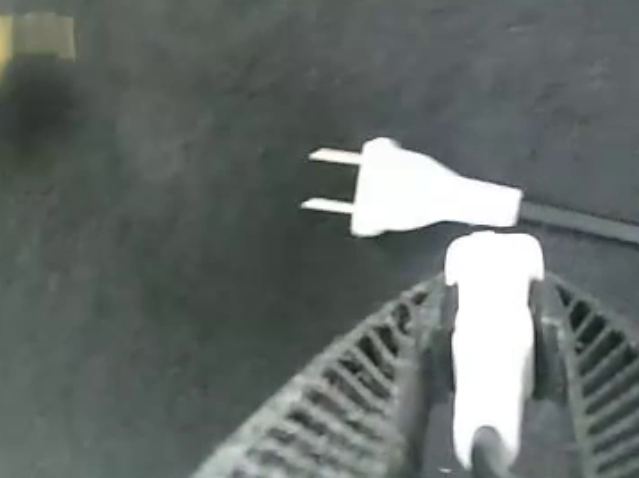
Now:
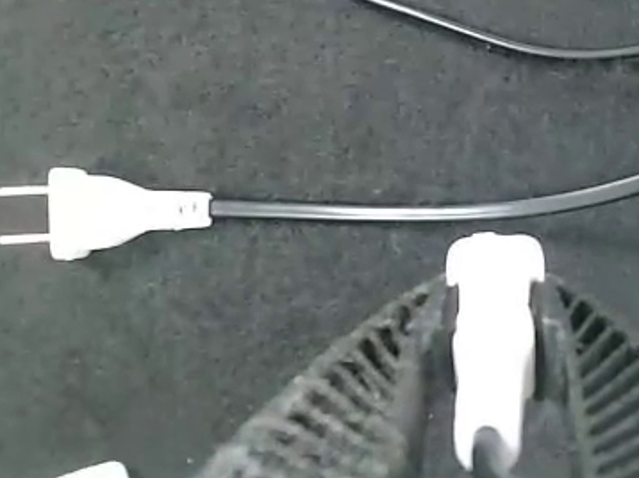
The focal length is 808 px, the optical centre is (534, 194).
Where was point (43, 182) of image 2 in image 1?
[357, 151]
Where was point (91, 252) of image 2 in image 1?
[386, 232]
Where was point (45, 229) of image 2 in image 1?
[350, 200]
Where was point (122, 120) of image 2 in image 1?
[440, 101]
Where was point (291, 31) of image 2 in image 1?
[628, 36]
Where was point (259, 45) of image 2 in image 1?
[592, 46]
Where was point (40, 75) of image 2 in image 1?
[366, 42]
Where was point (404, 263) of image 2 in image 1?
out of view
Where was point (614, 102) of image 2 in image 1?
out of view
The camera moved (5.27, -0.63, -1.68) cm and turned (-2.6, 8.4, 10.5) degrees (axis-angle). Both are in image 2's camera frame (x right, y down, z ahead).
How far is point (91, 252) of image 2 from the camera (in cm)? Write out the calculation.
Same point in image 1: (386, 232)
Lens distortion: small
With the camera's turn undone = (386, 232) rotated by (2.6, -8.4, -10.5) degrees = (267, 235)
Shift in x = 267 − 91 = 176 px
Pixels from centre = 267 − 534 = -267 px
Depth = (focal length × move right − pixels from centre × move ahead) / shift = (808 × 5.27 − (-267) × (-1.68)) / 176 = (4258.16 − 448.56) / 176 = 3809.6 / 176 = 21.6 cm
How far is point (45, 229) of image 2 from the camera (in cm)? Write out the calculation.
Same point in image 1: (350, 200)
Lens distortion: small
With the camera's turn undone = (350, 200) rotated by (2.6, -8.4, -10.5) degrees = (222, 209)
Shift in x = 222 − 45 = 177 px
Pixels from centre = 222 − 534 = -312 px
Depth = (focal length × move right − pixels from centre × move ahead) / shift = (808 × 5.27 − (-312) × (-1.68)) / 177 = (4258.16 − 524.16) / 177 = 3734 / 177 = 21.1 cm
